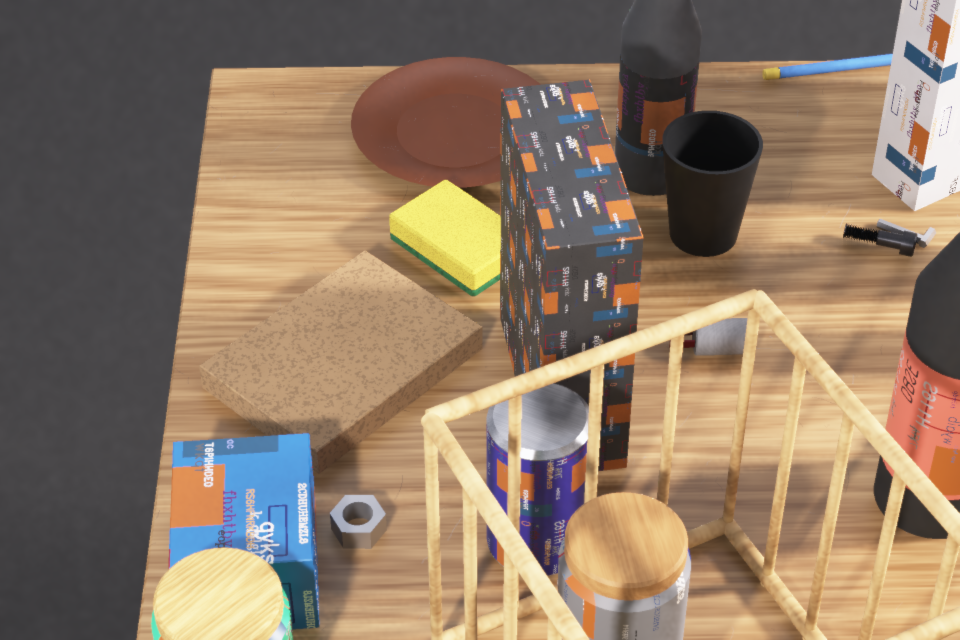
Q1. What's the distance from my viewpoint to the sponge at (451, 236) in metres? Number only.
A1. 1.49

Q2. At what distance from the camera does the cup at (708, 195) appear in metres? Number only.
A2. 1.45

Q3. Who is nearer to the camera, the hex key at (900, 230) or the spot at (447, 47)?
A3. hex key at (900, 230)

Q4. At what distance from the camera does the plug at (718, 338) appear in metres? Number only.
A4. 1.42

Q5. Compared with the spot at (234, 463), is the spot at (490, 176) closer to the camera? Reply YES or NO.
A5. NO.

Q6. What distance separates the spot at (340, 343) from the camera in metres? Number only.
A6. 1.41

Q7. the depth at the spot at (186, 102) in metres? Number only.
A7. 3.11

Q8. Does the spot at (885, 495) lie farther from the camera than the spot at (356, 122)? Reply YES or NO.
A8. NO.

